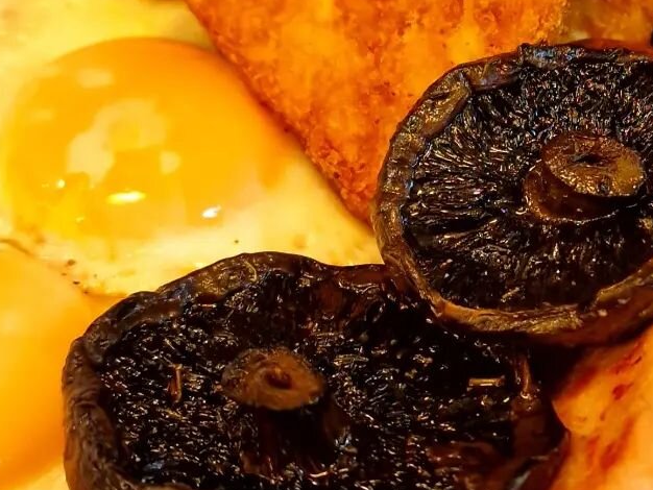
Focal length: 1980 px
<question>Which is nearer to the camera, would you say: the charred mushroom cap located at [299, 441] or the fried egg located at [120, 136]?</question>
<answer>the charred mushroom cap</answer>
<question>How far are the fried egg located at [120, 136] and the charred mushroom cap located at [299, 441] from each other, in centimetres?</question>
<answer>roughly 7.9 cm</answer>
